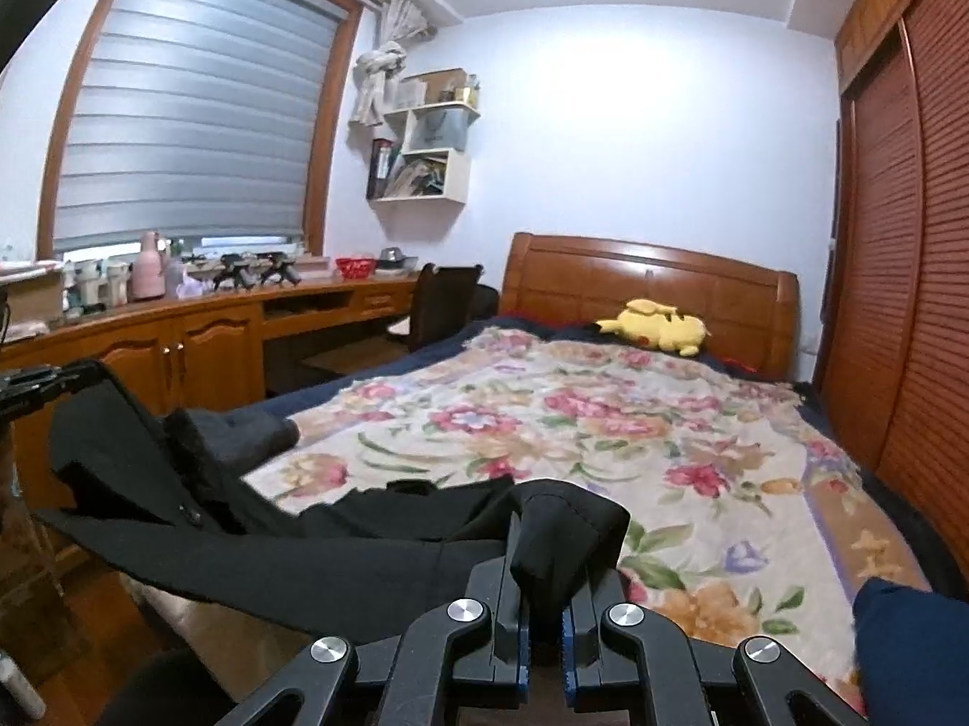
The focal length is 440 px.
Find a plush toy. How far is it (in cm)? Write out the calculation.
Position in the image: (650, 324)
Edge pixels: (618, 315), (702, 339)
Span in the image = sqrt((702 - 618)^2 + (339 - 315)^2) = 87 px
True span: about 37.5 cm
Distance from the camera = focal length * true span / span in the image = 440 * 37.5 / 87 = 189.7 cm
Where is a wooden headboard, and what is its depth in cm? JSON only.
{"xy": [558, 279], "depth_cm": 213.2}
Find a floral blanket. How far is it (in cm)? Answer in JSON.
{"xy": [753, 531], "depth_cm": 65.8}
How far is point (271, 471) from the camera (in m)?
0.680
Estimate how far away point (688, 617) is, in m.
0.470
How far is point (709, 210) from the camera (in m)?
1.886
